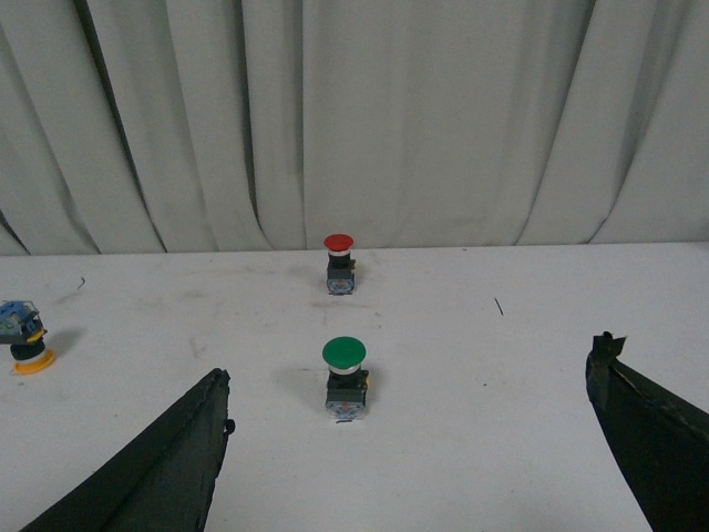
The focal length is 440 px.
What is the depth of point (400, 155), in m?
0.61
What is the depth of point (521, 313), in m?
0.56
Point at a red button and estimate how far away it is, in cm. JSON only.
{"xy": [336, 243], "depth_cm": 57.1}
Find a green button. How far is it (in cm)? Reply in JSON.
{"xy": [343, 351], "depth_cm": 38.5}
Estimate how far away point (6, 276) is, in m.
0.67
